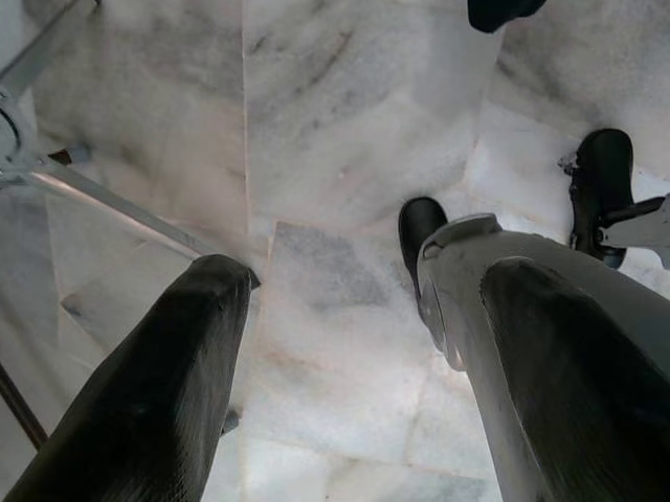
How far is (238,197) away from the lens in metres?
0.60

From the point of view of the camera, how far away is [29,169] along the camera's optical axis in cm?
33.9

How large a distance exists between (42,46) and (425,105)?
1.474 feet

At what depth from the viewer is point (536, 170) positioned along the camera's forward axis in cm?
57.5

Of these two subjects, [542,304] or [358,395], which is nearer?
[542,304]

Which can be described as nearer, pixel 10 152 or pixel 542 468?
pixel 542 468

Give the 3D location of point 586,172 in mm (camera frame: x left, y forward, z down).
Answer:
(-322, 554, -106)

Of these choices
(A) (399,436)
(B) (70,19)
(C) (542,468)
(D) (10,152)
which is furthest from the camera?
(A) (399,436)

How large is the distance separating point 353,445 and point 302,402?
11.0 centimetres

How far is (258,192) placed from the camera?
60.1 cm

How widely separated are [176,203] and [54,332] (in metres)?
0.31

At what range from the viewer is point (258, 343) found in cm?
65.1

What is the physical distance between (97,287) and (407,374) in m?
0.50

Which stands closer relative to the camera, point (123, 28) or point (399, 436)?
point (123, 28)

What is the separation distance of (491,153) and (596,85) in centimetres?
15.6

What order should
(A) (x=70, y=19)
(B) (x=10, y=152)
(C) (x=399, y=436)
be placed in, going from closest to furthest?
(B) (x=10, y=152) < (A) (x=70, y=19) < (C) (x=399, y=436)

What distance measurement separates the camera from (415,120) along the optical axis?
57.0 cm

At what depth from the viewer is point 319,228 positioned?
0.61m

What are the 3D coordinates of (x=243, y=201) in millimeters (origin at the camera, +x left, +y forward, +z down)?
(141, 605, -73)

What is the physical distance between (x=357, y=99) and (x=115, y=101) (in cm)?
34.1

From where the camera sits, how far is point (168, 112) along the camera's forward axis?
58.8 cm

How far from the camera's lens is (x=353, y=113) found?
1.879 ft

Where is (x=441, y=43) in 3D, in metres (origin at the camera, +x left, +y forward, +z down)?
(-0.130, 0.550, -0.274)
